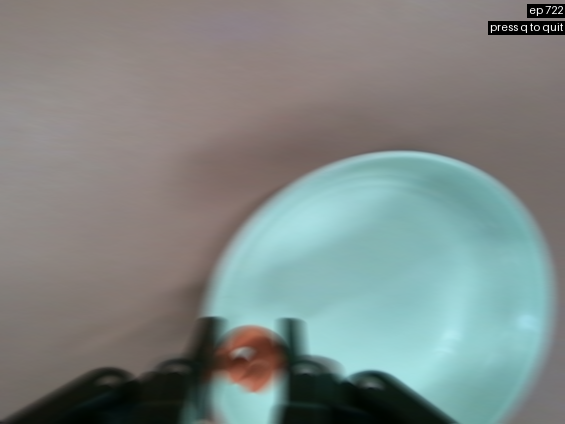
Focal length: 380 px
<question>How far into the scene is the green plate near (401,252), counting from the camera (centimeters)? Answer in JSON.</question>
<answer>{"estimate_cm": 22}</answer>
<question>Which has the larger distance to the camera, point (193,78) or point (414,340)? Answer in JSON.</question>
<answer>{"estimate": "point (414,340)"}</answer>
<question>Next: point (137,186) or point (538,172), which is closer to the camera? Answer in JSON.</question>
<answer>{"estimate": "point (137,186)"}</answer>
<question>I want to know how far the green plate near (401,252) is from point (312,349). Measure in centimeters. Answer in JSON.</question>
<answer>{"estimate_cm": 8}</answer>
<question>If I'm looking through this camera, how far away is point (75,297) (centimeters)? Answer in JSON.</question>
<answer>{"estimate_cm": 20}</answer>
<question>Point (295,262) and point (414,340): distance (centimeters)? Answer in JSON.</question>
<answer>{"estimate_cm": 9}</answer>
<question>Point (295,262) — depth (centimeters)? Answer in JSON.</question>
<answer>{"estimate_cm": 21}</answer>
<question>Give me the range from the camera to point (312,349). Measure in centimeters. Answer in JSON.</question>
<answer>{"estimate_cm": 22}</answer>
